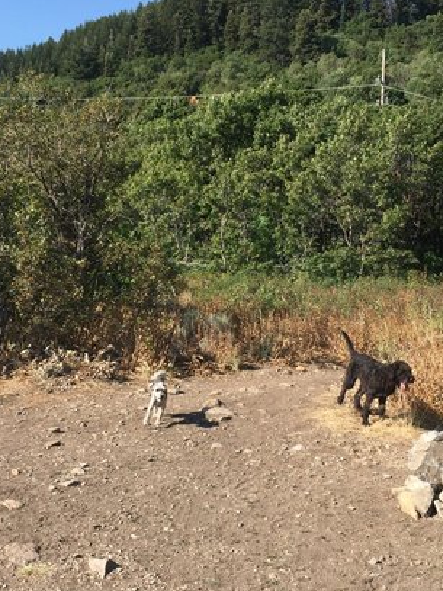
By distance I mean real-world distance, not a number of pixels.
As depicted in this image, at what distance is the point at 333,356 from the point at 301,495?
186 inches

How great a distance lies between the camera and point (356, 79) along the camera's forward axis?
4269 cm

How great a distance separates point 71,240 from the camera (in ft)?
31.4

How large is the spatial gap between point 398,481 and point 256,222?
1252cm

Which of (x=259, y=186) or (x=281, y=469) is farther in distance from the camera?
(x=259, y=186)

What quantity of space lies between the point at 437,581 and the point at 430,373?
3883 millimetres

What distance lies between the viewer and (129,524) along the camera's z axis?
4.51 metres

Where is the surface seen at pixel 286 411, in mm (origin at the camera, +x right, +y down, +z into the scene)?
(688, 1224, 7205)

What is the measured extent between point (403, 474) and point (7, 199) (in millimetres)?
6067

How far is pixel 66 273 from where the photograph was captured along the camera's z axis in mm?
8950

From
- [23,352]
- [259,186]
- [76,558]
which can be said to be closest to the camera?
[76,558]

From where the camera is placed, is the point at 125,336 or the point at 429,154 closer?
the point at 125,336

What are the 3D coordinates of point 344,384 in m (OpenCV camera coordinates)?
(1.29, 0.93, 7.16)

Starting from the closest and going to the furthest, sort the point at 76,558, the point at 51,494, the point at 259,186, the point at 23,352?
1. the point at 76,558
2. the point at 51,494
3. the point at 23,352
4. the point at 259,186

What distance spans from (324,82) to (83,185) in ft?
126

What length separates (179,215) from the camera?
716 inches

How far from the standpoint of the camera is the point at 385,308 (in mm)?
10661

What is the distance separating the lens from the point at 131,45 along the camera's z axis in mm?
72858

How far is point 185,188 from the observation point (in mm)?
18510

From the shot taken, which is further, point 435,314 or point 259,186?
point 259,186

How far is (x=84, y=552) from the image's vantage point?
4080 mm

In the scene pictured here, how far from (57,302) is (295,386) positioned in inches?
126

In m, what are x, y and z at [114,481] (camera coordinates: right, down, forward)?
(-0.84, 1.45, 5.29)
